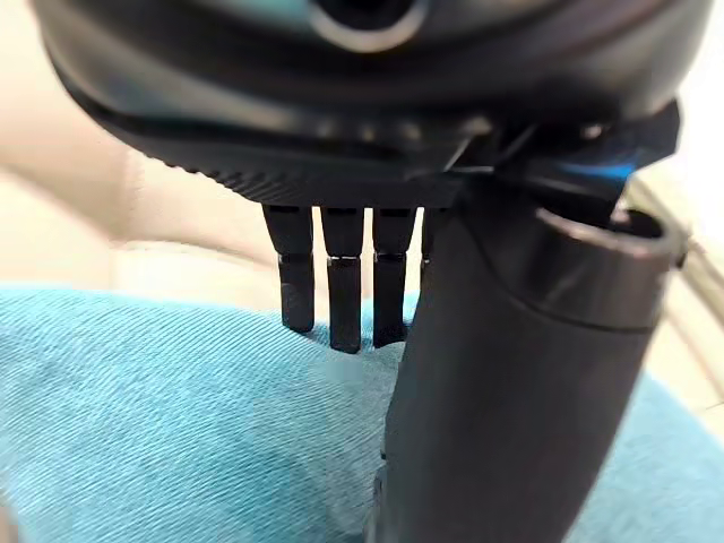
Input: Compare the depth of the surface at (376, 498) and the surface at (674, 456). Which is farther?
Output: surface at (674, 456)
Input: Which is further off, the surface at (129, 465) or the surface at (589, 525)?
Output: surface at (589, 525)
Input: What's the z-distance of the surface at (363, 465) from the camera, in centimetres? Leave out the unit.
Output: 10.5
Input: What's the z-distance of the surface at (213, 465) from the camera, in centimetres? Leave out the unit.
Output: 9.9
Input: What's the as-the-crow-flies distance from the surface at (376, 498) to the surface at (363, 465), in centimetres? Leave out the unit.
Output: 2.2
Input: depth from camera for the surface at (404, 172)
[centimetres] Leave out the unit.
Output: 5.6
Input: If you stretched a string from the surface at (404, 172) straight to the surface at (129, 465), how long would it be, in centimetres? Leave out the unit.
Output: 11.1
